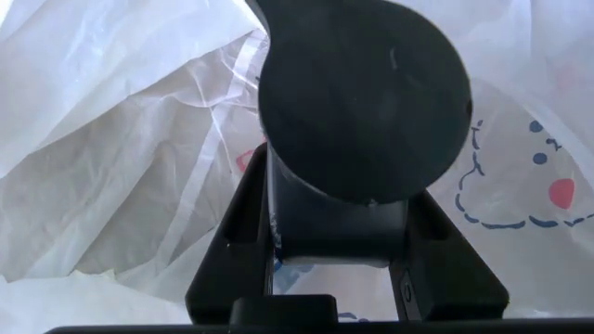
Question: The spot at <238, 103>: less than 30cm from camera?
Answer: Yes

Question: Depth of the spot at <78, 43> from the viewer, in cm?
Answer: 15.7cm

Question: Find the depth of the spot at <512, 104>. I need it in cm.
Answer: 11.9cm

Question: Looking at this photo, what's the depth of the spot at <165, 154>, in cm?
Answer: 17.7cm

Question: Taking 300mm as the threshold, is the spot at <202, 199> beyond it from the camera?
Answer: No

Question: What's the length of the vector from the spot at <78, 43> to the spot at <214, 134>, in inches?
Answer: 3.3in

